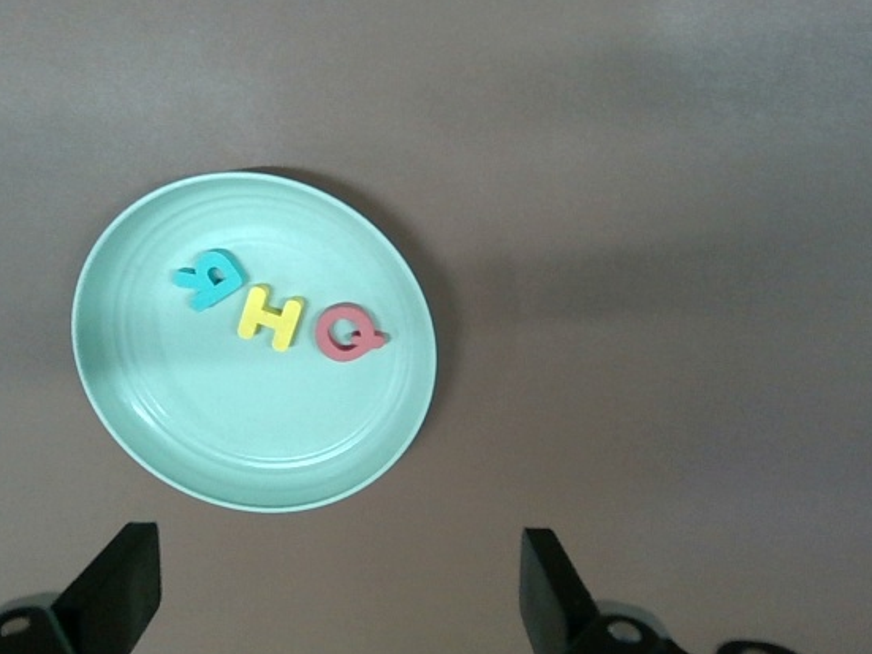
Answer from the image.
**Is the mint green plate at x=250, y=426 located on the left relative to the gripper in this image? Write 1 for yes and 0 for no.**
1

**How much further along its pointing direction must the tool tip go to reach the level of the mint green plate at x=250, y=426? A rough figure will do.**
21 centimetres

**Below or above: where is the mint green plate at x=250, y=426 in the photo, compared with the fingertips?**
above

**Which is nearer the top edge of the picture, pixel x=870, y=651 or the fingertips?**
the fingertips

